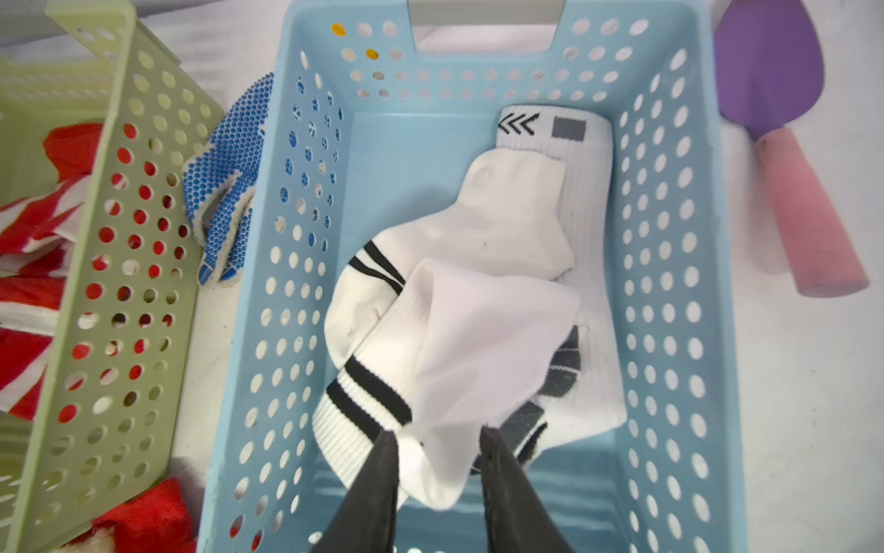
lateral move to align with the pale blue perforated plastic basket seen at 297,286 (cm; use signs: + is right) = -8.2
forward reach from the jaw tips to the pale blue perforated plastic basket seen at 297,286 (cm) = 9.3
